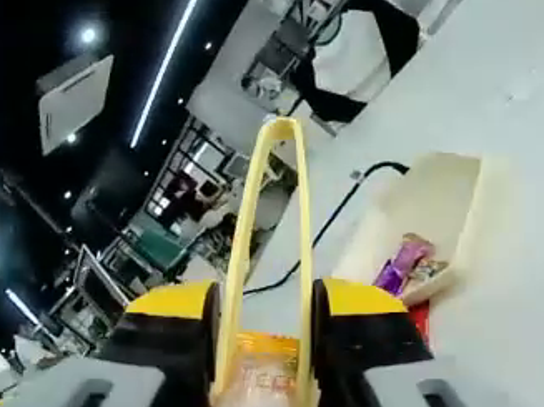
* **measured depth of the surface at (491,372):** 180 mm
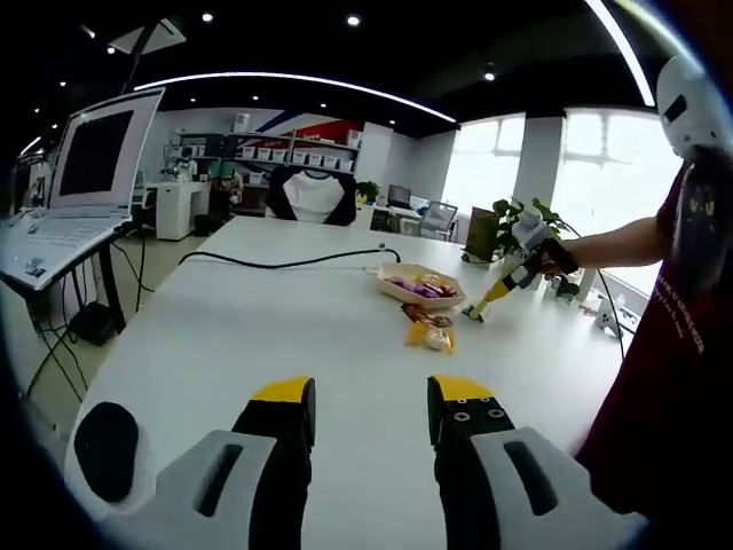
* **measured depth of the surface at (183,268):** 388 mm
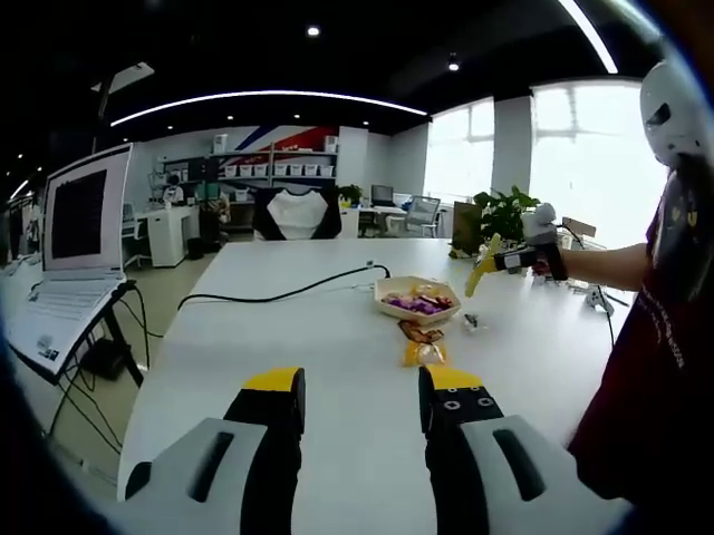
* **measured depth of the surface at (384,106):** 3918 mm
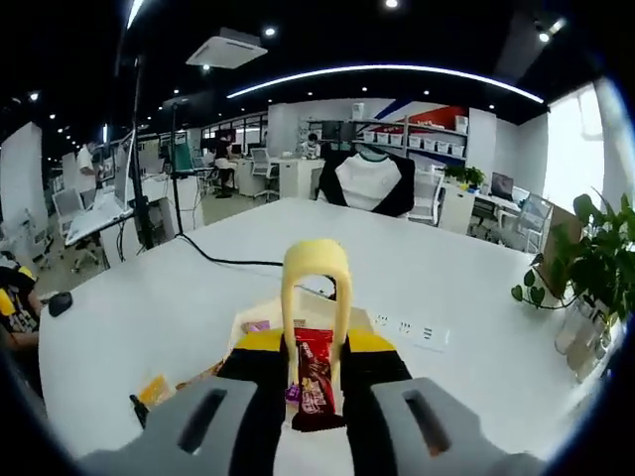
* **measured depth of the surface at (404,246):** 583 mm
